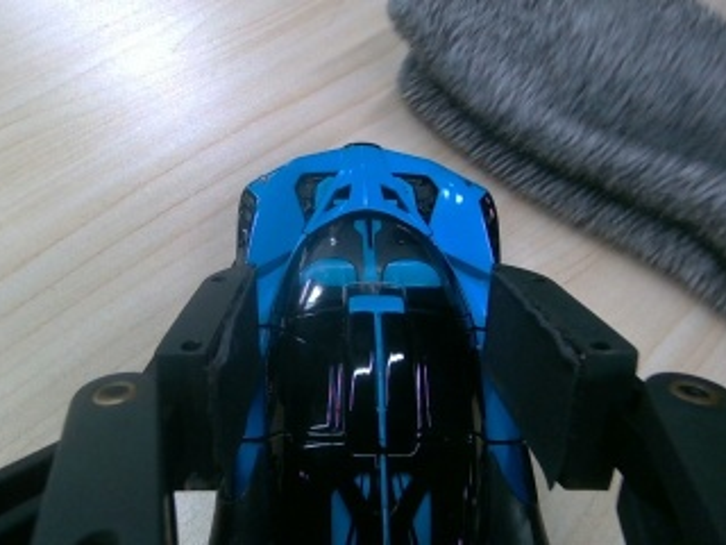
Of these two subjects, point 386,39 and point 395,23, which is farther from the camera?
point 386,39

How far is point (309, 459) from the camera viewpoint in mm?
79

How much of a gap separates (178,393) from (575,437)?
56 mm

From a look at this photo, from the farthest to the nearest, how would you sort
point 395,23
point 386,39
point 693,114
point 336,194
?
1. point 386,39
2. point 395,23
3. point 693,114
4. point 336,194

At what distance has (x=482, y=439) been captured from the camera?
0.283 ft

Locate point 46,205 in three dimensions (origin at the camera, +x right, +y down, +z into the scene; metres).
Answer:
(-0.099, -0.021, 0.146)

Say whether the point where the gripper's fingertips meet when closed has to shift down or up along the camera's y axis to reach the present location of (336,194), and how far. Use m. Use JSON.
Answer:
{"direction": "up", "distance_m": 0.026}

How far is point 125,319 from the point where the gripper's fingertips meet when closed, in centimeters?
6.9

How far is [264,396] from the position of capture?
0.089 metres

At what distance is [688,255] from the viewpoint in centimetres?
15.5

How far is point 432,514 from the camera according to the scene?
78mm

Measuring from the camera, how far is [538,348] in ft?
0.255

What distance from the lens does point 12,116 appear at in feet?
0.532

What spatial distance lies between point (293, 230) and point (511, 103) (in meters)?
0.091

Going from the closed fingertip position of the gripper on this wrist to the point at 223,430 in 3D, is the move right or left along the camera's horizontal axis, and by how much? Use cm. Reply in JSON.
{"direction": "left", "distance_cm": 2.1}

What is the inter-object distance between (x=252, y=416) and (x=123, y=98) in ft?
0.456

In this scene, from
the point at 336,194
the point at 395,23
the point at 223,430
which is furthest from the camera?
the point at 395,23

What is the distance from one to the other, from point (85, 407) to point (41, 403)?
0.076 meters

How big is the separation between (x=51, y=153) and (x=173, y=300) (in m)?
0.072

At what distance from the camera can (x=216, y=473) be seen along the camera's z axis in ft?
0.231

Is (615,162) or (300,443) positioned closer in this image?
(300,443)

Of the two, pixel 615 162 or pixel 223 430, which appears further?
pixel 615 162

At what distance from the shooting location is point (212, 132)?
6.56 inches

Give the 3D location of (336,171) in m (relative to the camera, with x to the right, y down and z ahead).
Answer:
(-0.007, -0.026, 0.126)

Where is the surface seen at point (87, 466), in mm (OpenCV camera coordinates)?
(-30, 21, 51)

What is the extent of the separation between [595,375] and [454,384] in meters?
0.026

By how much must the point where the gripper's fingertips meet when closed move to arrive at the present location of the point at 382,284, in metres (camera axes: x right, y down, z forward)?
(0.002, -0.005, -0.018)
